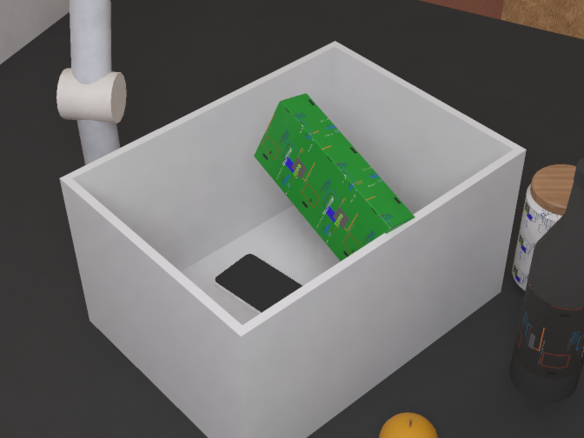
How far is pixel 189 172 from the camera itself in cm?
118.6

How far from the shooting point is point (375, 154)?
129.1 cm

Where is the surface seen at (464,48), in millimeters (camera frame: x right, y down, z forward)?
(282, -279, 1655)

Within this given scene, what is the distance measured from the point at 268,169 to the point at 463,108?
1.721 ft

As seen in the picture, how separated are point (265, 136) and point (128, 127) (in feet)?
1.528

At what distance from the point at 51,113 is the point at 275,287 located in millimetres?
514

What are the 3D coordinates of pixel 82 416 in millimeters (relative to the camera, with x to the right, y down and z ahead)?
(-228, 216, 1106)

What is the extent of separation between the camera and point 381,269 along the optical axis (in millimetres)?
1011

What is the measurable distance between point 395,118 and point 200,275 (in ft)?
1.017

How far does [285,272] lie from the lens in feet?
4.153

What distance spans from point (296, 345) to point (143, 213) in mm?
293

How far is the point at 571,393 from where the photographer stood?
111.7 centimetres

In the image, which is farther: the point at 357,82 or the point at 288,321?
the point at 357,82

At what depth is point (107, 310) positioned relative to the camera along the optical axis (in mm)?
1146

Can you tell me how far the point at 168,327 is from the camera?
1024mm

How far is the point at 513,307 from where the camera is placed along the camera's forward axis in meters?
1.221

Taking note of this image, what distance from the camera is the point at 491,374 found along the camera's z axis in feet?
3.751

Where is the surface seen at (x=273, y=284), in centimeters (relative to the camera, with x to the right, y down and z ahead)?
(-2.3, 8.0, 123.9)

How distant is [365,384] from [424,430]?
112mm
